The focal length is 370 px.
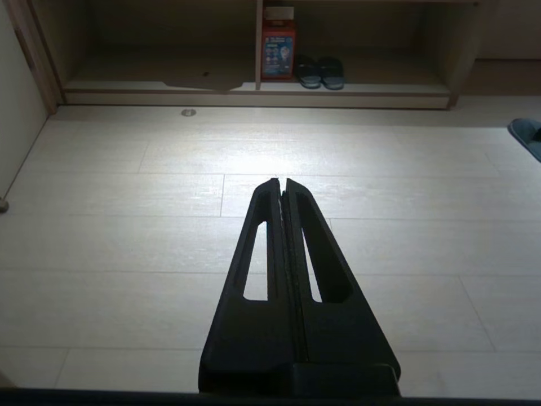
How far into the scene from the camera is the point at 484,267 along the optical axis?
96.4cm

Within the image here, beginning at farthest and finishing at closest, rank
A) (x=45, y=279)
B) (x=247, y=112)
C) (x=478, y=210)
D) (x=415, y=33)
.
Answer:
(x=415, y=33), (x=247, y=112), (x=478, y=210), (x=45, y=279)

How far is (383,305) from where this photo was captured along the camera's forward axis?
33.87 inches

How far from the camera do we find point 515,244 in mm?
1027

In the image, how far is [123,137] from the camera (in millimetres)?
1311

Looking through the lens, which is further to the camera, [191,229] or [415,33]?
[415,33]

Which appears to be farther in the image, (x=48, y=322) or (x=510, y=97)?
(x=510, y=97)

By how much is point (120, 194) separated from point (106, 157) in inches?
8.43

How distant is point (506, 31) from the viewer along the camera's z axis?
6.102ft

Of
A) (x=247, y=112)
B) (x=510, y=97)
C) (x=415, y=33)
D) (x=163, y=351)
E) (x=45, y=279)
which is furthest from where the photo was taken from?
(x=415, y=33)

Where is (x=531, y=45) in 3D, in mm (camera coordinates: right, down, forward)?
(1304, -790, 1910)

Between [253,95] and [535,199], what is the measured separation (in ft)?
3.380

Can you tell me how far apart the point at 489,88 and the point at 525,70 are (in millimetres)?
322

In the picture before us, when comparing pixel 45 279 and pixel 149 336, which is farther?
pixel 45 279

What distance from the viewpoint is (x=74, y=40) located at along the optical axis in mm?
1496

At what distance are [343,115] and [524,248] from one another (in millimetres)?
781

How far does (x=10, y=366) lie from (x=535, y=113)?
6.460 feet

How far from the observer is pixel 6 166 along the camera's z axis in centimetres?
107.5

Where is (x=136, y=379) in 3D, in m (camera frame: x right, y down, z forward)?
(-0.266, 0.350, 0.705)

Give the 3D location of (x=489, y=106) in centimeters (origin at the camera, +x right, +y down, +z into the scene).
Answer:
(92.4, -40.9, 159.7)

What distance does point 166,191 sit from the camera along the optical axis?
1.108 m

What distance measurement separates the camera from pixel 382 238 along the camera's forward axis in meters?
1.015

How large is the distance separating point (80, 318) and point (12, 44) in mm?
971
